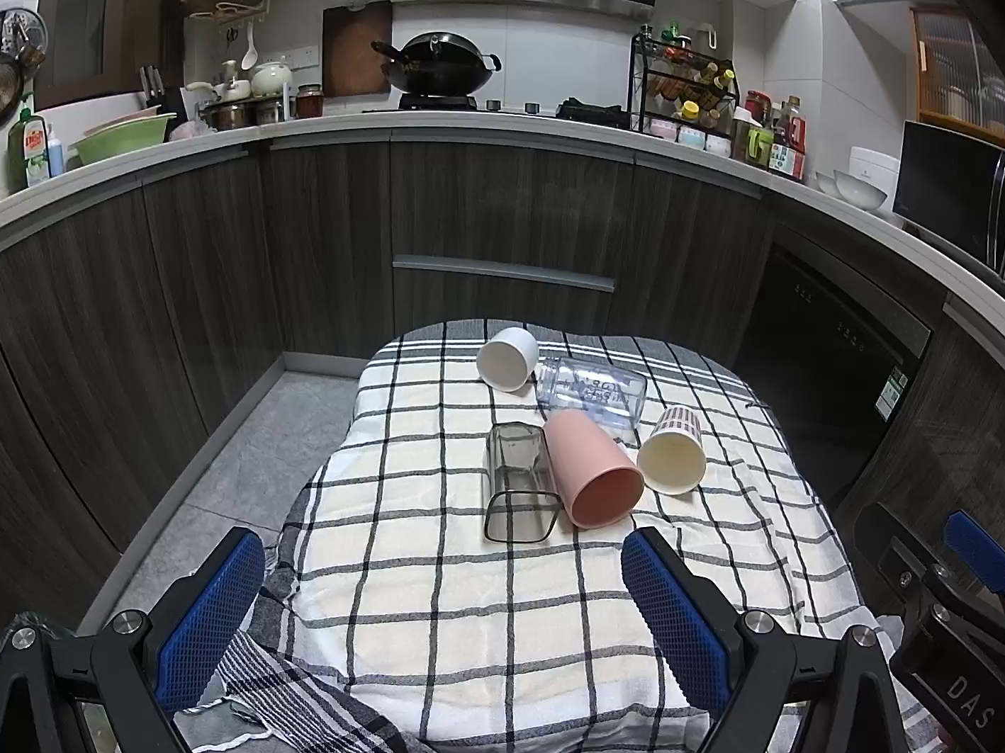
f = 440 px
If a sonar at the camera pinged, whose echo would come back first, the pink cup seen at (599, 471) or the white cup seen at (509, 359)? the pink cup
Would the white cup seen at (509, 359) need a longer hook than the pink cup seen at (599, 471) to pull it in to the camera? yes
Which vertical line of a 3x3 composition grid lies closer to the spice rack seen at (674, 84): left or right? right
